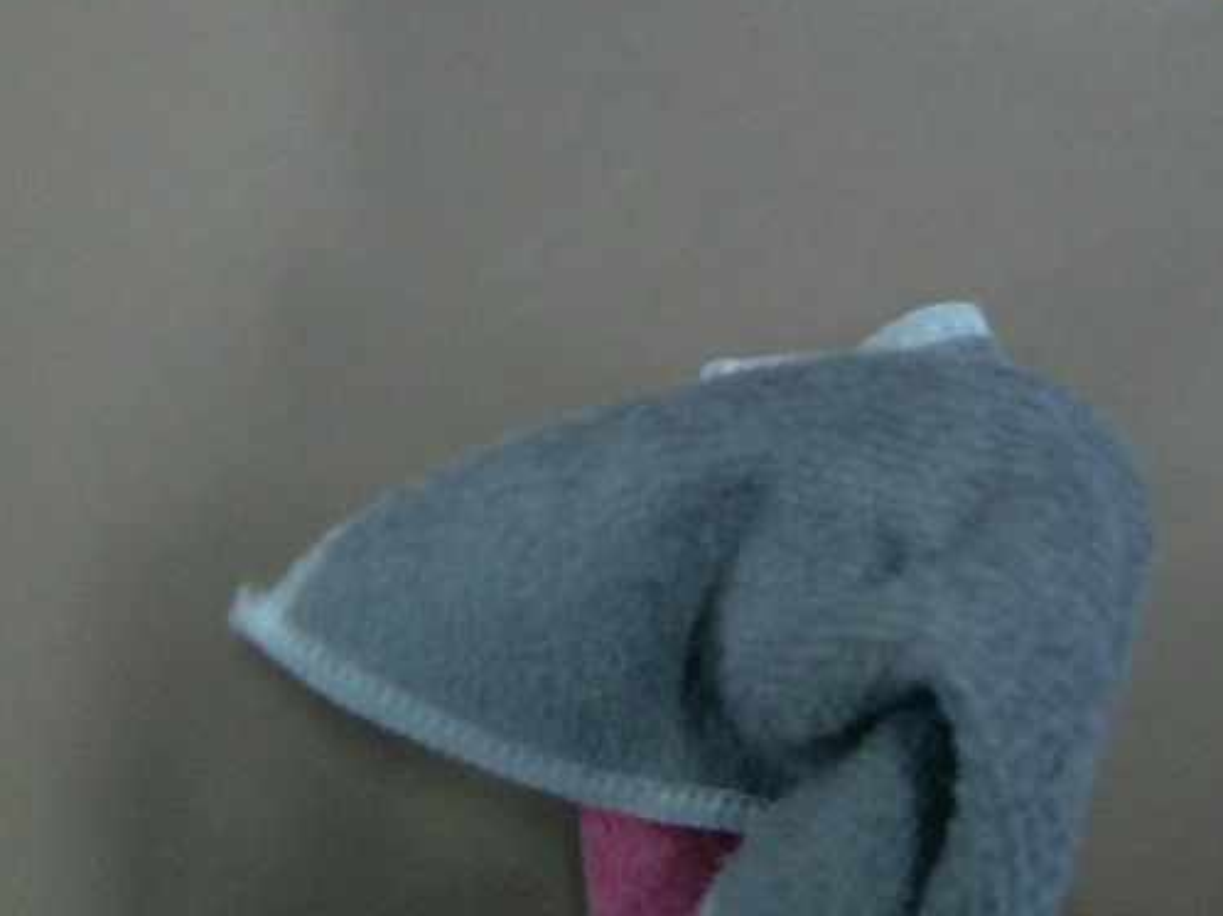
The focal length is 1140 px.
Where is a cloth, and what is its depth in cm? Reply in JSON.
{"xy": [649, 615], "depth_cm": 15.8}
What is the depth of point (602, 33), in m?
0.165
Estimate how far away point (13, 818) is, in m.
0.185
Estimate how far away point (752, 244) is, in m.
0.170
